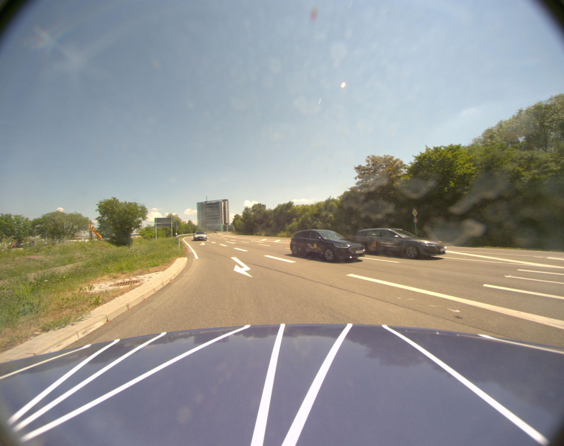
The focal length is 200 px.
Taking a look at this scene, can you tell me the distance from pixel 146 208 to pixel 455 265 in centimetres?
4084

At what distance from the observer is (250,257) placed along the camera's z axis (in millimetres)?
11552

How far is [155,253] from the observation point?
14.3 meters

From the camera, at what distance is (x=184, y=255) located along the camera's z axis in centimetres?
1266

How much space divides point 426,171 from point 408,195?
273 centimetres

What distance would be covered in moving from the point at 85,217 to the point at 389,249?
243 ft

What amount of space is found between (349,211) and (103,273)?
27263mm

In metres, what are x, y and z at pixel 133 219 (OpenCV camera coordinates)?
(-24.65, -0.98, 32.75)

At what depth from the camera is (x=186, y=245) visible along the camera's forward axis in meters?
22.5

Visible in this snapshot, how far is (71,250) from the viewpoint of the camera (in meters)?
19.6

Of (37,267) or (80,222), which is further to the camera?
(80,222)

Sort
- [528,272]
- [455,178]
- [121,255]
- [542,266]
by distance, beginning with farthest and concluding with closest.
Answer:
[455,178] → [121,255] → [542,266] → [528,272]

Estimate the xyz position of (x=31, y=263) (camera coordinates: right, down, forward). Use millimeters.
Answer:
(-16844, 2534, 13257)

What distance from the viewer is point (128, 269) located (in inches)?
296

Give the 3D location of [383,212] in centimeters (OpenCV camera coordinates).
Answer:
(1183, -153, 2329)

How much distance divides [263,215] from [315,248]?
48329 mm

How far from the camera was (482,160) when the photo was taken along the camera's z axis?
18.0m

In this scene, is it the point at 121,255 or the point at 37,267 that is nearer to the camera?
the point at 121,255

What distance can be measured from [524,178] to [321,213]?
25171 millimetres

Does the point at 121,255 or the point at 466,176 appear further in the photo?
the point at 466,176

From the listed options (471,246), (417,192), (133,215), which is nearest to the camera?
(471,246)

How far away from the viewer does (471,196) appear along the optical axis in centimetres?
1724

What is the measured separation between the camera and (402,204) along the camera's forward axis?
74.2 feet
